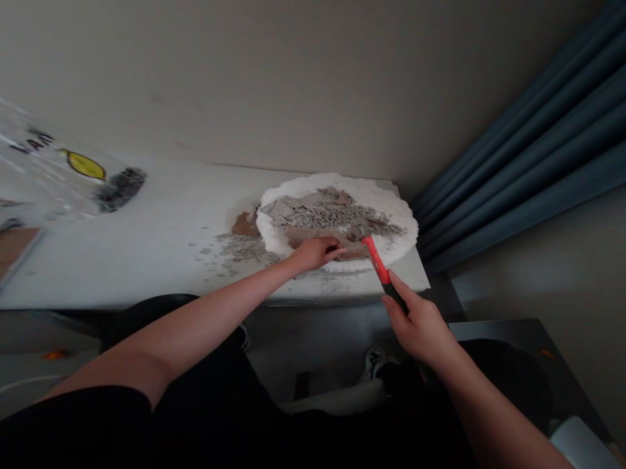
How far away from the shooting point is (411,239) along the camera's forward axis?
0.520 metres

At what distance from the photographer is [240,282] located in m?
0.358

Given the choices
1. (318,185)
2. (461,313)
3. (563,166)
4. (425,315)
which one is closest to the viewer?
(425,315)

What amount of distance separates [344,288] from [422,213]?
0.602m

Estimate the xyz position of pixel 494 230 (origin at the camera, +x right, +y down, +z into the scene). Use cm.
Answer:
(51.3, -1.5, 49.7)

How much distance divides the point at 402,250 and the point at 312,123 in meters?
0.769

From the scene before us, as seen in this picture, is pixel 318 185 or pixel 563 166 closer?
pixel 563 166

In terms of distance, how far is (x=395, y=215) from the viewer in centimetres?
57.0

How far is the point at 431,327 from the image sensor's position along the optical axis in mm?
220

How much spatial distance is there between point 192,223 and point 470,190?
82.3 centimetres

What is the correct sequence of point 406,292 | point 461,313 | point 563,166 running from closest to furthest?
1. point 406,292
2. point 563,166
3. point 461,313

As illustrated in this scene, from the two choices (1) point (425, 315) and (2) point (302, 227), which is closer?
(1) point (425, 315)

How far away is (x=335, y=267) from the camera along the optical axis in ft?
1.488

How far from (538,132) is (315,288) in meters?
0.701

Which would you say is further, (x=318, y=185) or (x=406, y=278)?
(x=318, y=185)

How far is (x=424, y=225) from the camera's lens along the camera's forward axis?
79.8 cm

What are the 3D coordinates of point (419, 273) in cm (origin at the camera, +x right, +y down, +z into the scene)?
(31.3, 15.2, 55.3)

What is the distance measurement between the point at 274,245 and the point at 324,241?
127 millimetres

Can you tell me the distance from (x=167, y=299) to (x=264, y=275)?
0.502ft

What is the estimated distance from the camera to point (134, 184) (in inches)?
28.18

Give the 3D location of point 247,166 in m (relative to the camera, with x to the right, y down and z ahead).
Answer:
(-0.230, -0.327, 0.828)

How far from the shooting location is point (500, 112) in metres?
0.470

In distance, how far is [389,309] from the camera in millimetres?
264
